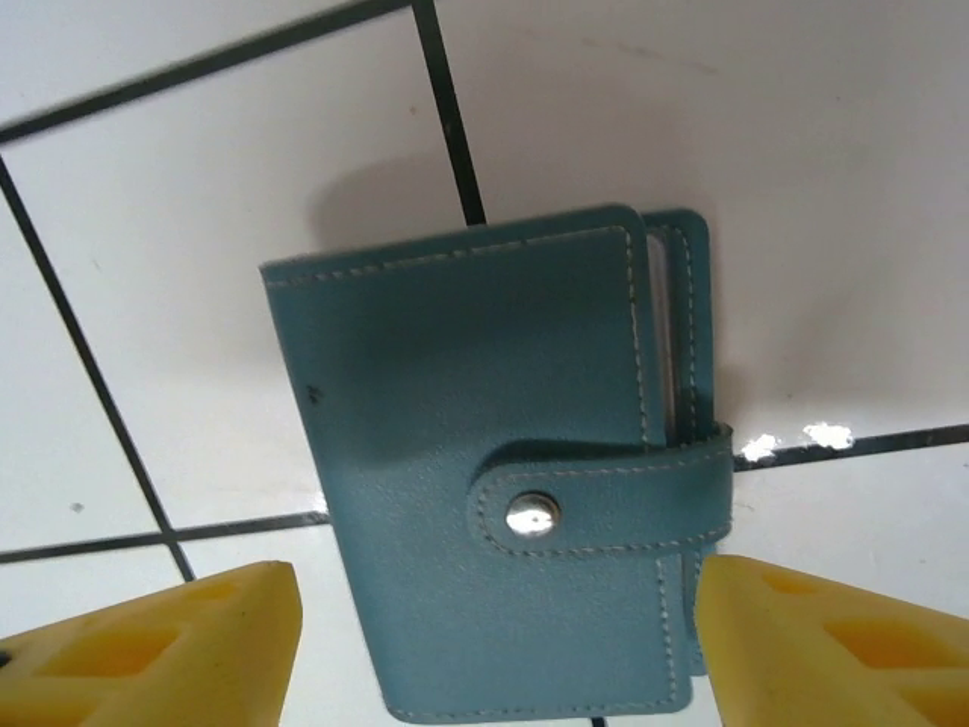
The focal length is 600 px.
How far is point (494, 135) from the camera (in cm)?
10.9
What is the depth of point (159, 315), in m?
0.133
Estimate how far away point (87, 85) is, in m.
0.118
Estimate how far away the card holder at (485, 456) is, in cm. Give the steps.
Real size ≈ 7.6 cm
Edge pixels: (328, 508), (731, 445)
Size in the image = √((731 − 328)² + (508 − 445)²) = 408 px
Depth = focal length × real size ÷ size in the image = 600 × 7.6 ÷ 408 = 11.2 cm
